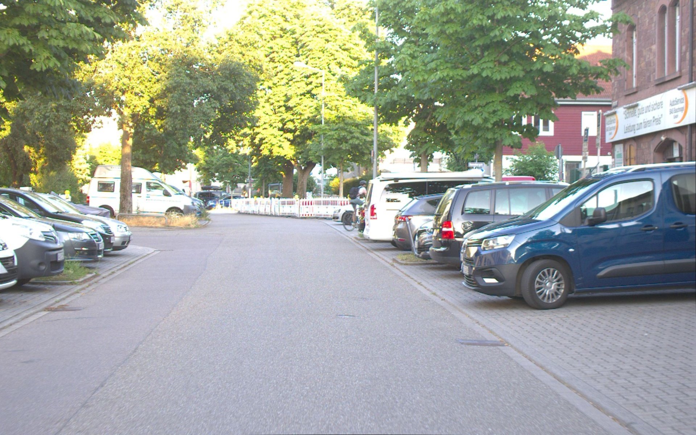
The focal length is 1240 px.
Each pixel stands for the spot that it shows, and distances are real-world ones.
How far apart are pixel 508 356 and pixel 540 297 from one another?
361 centimetres

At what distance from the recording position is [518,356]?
12.4 m

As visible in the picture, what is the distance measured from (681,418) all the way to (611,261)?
7274 millimetres

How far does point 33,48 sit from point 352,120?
165 feet

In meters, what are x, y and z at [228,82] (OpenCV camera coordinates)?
(-4.63, -5.12, 49.19)

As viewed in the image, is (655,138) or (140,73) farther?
(140,73)

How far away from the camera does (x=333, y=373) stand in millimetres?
10772

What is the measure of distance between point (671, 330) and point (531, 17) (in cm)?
1242

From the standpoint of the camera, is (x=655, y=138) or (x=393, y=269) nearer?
(x=393, y=269)

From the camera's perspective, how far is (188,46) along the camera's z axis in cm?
4970

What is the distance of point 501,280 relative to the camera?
52.3 ft

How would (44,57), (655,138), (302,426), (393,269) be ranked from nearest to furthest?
(302,426), (44,57), (393,269), (655,138)

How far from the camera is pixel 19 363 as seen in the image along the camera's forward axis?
11662mm

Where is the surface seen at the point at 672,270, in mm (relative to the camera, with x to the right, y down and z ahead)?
(4163, 721, 15836)

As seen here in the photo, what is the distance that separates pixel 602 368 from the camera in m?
11.2

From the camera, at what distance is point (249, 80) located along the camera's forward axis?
49.4 m

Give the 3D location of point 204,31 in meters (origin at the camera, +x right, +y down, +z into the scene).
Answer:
(-5.94, -7.60, 52.29)

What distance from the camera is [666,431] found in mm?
8278

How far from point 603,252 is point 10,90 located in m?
9.76

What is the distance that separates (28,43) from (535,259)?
30.0ft

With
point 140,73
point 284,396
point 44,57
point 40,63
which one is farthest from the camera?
point 140,73

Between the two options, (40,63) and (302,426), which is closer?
(302,426)

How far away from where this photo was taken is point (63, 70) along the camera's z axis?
20.3 meters
